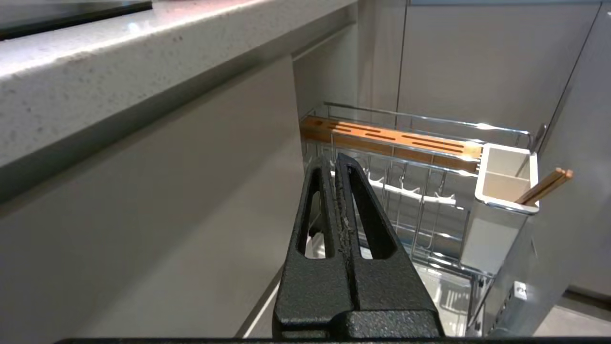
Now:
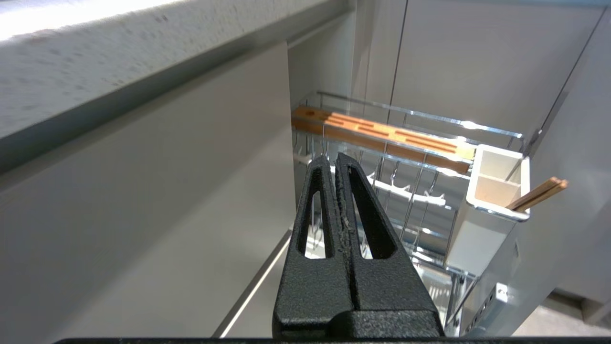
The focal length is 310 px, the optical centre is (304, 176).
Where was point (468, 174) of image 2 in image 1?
[476, 172]
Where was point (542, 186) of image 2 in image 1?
[548, 177]
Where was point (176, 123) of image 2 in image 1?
[192, 133]
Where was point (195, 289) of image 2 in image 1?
[214, 293]
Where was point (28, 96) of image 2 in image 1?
[70, 109]
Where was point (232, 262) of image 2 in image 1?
[249, 267]
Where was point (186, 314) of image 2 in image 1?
[206, 317]
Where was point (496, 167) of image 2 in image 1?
[503, 164]
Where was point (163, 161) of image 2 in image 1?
[181, 169]
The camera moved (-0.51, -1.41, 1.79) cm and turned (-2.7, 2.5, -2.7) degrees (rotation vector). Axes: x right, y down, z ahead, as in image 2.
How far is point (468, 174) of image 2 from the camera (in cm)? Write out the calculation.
Match in image 1: (476, 172)
Lens distortion: small
Without the rotation = (476, 172) rotated by (2.7, -2.5, 2.7) degrees = (459, 165)
Parallax in x = 459 - 468 = -9 px, too small to triangulate
Depth ≈ 52.5 cm
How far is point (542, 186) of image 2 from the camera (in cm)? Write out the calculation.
Match in image 1: (548, 177)
Lens distortion: small
Without the rotation = (548, 177) rotated by (2.7, -2.5, 2.7) degrees = (527, 173)
Parallax in x = 527 - 542 = -15 px
Pixels from centre = 527 - 304 = 223 px
Depth = (focal length · move right - pixels from centre · move ahead) / parallax = (310 · (-0.51) - 223 · 1.79) / (-15) = (-158.1 - 399.17) / (-15) = -557.27 / (-15) = 37.2 cm
